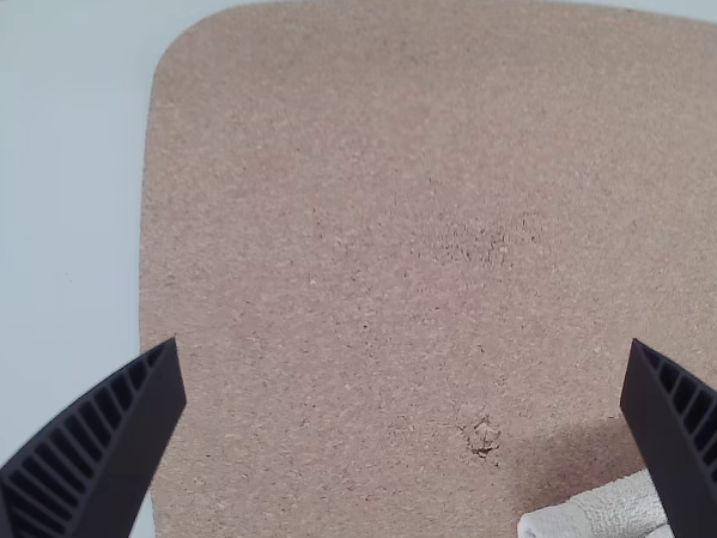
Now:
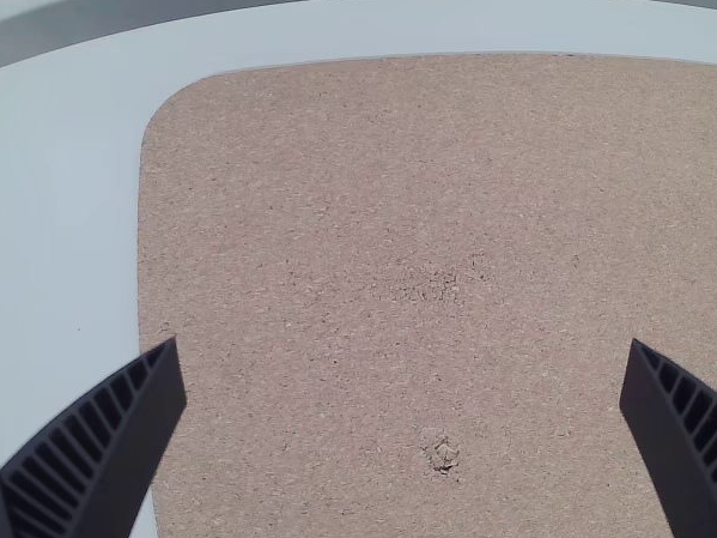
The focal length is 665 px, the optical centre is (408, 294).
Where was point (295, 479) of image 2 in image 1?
[313, 459]
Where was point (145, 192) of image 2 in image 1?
[156, 129]
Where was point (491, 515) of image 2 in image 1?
[531, 507]
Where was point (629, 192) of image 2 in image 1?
[688, 157]
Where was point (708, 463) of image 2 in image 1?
on the gripper
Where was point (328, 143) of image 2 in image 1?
[365, 82]
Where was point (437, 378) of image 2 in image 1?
[480, 348]
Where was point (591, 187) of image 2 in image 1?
[650, 149]
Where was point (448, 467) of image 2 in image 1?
[487, 450]
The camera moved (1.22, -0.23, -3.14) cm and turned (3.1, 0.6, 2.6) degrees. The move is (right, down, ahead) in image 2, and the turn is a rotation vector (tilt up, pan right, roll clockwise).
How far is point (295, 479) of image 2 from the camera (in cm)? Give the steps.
In image 1: (313, 459)
Lens distortion: too large to triangulate
Depth ≈ 24.6 cm
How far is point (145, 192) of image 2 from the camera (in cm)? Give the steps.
In image 1: (156, 129)
Lens distortion: too large to triangulate
Depth ≈ 27.4 cm
